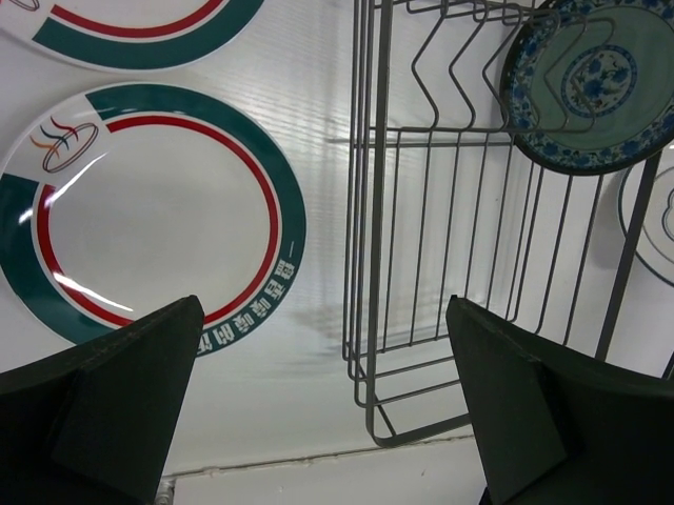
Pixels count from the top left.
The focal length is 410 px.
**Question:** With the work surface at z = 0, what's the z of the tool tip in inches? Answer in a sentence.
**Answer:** The drop is 7.5 in.

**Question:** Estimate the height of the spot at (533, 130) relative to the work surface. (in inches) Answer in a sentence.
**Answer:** It's 1.4 in up.

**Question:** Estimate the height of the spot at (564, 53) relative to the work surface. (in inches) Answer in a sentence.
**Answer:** Its height is 1.9 in.

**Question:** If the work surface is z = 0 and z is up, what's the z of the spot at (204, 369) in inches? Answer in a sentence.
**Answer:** It's 0.0 in up.

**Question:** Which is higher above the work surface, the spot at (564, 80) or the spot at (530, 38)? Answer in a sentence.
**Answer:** It's the spot at (564, 80).

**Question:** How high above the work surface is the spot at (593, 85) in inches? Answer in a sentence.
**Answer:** Its height is 2.6 in.

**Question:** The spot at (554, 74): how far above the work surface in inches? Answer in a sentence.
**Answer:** It's 1.6 in up.

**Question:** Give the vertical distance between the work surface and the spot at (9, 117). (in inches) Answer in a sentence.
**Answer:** Its height is 0.0 in.

